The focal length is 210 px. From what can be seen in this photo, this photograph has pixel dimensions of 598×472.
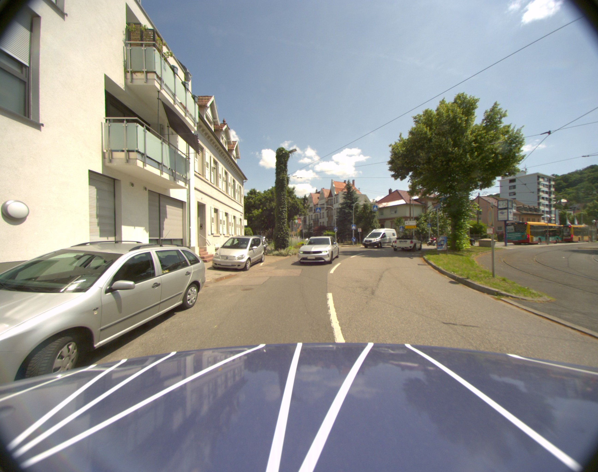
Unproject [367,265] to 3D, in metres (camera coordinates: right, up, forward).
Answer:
(3.44, -1.36, 10.70)

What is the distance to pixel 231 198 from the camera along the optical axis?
19234mm

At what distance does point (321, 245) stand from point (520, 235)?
3298 cm

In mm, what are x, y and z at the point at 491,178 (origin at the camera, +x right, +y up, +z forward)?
(16559, 5221, 18207)

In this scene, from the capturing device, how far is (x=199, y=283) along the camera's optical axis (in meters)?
5.03

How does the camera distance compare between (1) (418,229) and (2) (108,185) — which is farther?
(1) (418,229)

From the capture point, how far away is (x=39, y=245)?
4.68 m

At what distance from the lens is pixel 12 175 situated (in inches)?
167

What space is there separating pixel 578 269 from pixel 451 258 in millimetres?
4570

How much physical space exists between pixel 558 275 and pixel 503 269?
1723 mm

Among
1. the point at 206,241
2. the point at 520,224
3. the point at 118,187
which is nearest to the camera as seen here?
the point at 118,187

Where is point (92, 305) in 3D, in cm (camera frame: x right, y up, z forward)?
(-256, -82, 258)

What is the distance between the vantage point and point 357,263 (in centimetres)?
1121

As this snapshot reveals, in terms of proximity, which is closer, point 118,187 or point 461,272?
point 118,187

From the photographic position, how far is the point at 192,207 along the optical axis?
11.7 meters

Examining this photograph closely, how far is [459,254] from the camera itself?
47.0 feet

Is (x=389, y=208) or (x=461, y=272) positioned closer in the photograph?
(x=461, y=272)

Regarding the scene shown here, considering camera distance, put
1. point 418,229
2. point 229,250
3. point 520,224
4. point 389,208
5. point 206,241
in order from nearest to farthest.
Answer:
1. point 229,250
2. point 206,241
3. point 520,224
4. point 418,229
5. point 389,208

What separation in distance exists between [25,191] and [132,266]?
142 inches

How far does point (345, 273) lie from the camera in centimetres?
853

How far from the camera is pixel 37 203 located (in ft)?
15.3

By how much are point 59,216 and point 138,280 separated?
3.52 m

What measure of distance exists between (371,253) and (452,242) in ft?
20.5
